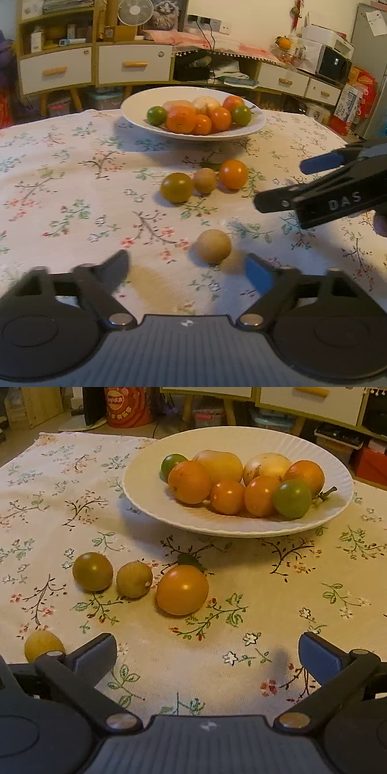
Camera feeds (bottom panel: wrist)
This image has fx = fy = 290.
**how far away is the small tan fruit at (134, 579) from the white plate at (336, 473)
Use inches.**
I get 8.2 inches.

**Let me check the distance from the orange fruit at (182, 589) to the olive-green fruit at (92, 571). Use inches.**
~2.6 inches

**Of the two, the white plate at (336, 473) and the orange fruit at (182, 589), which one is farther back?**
The white plate, I'd say.

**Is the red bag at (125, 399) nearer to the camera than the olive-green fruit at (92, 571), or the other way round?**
It looks like the olive-green fruit is nearer.

